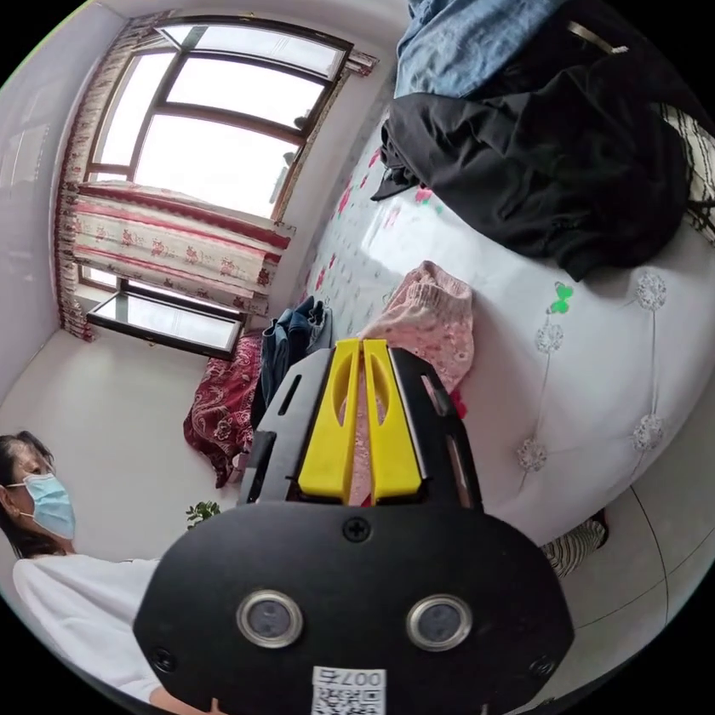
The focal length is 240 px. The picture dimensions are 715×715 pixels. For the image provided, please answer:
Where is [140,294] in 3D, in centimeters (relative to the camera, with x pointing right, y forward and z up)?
(-219.9, 177.4, 61.6)

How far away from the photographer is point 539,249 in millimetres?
205

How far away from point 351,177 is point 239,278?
1.192 metres

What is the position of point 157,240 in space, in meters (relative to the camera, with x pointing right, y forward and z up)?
(-1.693, 1.438, 0.968)

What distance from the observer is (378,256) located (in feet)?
2.198

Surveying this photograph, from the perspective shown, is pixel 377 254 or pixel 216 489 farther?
pixel 216 489

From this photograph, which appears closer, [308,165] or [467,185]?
[467,185]

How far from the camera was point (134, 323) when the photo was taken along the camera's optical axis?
154.9 cm

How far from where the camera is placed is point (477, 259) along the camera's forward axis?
0.322 m

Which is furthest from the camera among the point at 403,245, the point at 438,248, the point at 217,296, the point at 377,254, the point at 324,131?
the point at 217,296

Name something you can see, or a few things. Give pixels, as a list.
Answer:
- window (211, 124)
- pants (428, 324)
- bed (586, 388)

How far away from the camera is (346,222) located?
112.8 cm

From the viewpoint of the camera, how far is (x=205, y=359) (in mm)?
2125

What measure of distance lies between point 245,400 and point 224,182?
1779 mm

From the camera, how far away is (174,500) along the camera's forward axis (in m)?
1.183

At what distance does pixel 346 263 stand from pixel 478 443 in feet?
2.791

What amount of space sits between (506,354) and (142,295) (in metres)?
2.877

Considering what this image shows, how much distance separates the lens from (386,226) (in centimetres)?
67.1
